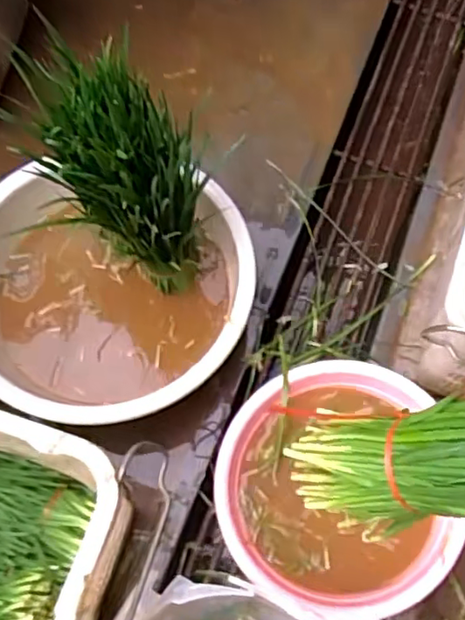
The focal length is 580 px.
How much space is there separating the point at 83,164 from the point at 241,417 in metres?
0.443

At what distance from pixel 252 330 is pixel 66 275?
1.166 feet

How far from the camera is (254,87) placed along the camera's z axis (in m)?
1.385

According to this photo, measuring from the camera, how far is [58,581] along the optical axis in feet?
2.912

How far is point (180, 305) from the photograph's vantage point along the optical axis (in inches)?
43.07

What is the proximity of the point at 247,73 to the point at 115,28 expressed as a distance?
13.61 inches

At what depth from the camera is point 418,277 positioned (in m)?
1.182

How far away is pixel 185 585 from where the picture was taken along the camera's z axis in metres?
0.763

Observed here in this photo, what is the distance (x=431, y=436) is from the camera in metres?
0.454

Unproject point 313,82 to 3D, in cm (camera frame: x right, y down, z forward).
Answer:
(19.8, -54.7, 142.6)

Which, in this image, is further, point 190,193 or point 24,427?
point 190,193

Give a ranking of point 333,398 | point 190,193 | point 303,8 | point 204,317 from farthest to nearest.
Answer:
point 303,8 > point 204,317 > point 333,398 > point 190,193

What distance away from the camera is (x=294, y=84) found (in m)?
1.411

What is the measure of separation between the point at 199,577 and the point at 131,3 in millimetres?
1273

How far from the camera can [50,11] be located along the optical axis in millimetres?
1449

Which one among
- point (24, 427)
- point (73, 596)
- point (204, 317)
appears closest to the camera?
point (73, 596)

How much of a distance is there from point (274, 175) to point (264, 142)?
14.9 cm

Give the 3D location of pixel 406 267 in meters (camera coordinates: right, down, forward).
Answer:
(0.361, -0.089, 1.191)

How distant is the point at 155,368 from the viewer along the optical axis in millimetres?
1063

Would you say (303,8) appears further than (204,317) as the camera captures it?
Yes

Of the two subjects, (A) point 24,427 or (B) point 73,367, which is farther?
(B) point 73,367

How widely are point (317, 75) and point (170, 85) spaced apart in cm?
35.4

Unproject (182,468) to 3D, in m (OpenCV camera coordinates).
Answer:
(-0.105, 0.335, 1.228)
